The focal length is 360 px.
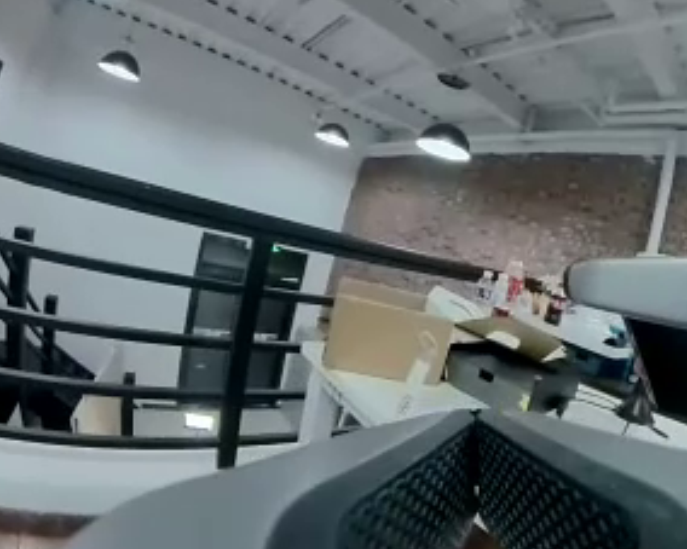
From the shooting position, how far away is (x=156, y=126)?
5390 millimetres

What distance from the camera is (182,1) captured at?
359.9 cm

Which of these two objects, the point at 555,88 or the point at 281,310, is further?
the point at 281,310

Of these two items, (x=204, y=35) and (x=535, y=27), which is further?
(x=204, y=35)

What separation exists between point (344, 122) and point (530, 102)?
12.504ft

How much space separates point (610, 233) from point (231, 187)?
558.0 cm

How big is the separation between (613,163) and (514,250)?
1.45 meters

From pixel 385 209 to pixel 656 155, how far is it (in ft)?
14.19

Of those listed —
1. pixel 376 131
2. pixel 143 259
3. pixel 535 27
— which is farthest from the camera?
pixel 376 131

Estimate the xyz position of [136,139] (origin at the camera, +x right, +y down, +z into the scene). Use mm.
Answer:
(-3199, -1906, 5312)

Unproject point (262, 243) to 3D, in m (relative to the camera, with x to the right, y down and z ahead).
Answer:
(-0.248, -0.093, 1.156)

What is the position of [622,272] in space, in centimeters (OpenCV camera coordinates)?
(12.1, 0.2, 12.9)

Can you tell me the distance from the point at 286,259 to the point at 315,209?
108.5 centimetres

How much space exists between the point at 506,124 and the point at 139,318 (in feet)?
20.26

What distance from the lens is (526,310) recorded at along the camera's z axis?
4.231ft

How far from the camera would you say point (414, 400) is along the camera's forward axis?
614 millimetres

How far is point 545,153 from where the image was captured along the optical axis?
3509mm

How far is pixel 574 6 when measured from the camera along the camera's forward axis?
72.68 inches

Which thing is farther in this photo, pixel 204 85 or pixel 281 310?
pixel 281 310

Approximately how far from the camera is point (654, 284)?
0.393 ft

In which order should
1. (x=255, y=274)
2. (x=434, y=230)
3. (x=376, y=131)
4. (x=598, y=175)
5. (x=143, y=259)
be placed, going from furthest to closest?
(x=376, y=131) → (x=143, y=259) → (x=434, y=230) → (x=598, y=175) → (x=255, y=274)

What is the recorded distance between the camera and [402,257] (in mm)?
1392

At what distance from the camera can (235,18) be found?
12.729ft
